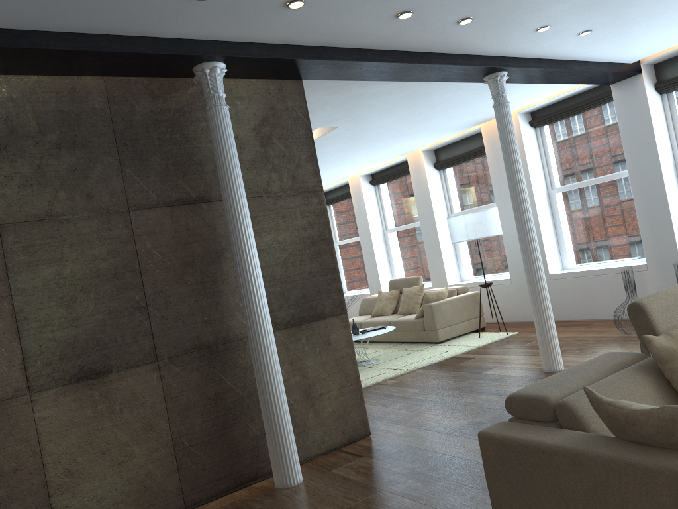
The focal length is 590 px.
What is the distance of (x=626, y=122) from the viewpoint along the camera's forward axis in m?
7.05

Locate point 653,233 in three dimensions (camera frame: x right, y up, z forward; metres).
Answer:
(3.74, 0.25, 6.98)

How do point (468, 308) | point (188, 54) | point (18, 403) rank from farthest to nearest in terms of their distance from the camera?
point (468, 308), point (188, 54), point (18, 403)

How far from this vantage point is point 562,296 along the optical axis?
26.7ft

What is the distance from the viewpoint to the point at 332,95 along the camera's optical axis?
5640mm

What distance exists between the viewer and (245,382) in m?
4.16

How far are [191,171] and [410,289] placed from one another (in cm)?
579

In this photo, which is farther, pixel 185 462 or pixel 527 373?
pixel 527 373

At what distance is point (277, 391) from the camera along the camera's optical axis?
3.94 m

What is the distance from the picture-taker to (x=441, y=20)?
4277 mm

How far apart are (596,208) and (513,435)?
20.7ft

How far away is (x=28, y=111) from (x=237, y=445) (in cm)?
255

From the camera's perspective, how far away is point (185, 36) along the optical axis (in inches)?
147

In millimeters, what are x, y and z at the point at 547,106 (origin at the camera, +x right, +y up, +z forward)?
(2920, 2068, 8207)

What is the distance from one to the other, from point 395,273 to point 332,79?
7086 mm

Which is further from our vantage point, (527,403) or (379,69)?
(379,69)

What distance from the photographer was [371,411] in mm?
5435

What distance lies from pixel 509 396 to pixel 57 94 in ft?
10.5

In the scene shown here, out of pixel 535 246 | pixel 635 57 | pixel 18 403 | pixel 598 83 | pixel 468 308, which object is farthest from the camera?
pixel 468 308

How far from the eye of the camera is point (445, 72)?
17.3 ft

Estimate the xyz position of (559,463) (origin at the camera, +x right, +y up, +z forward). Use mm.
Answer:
(814, -773, 2172)

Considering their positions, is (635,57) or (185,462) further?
(635,57)

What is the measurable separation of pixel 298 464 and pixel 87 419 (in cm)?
139
